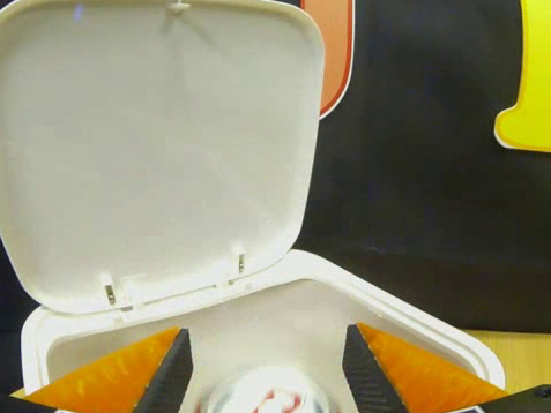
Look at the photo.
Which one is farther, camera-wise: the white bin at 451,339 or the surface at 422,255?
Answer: surface at 422,255
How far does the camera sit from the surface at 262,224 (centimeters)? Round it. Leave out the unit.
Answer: 23
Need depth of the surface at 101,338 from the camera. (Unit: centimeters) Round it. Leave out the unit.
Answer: 18
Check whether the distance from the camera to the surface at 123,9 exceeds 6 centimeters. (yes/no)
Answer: yes
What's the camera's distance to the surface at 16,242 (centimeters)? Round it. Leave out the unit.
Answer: 15
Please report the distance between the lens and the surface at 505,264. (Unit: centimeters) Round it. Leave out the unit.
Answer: 40
